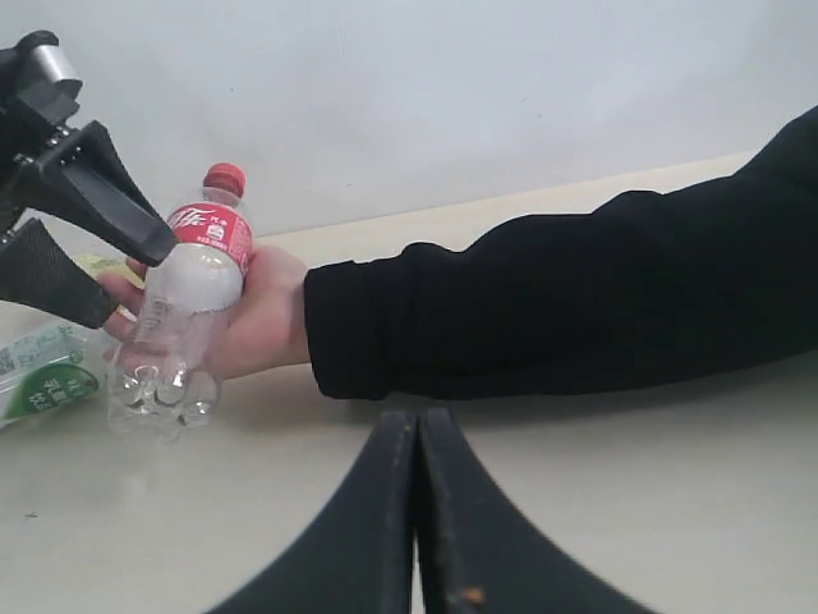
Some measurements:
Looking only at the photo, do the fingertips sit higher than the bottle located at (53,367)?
No.
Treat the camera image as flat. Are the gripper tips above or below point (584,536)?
The gripper tips appear above point (584,536) in the camera image.
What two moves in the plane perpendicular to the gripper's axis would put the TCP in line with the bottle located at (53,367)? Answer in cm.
Move the gripper 24.4 cm left and 13.6 cm down.
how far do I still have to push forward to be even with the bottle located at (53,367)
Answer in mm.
295 mm or so.
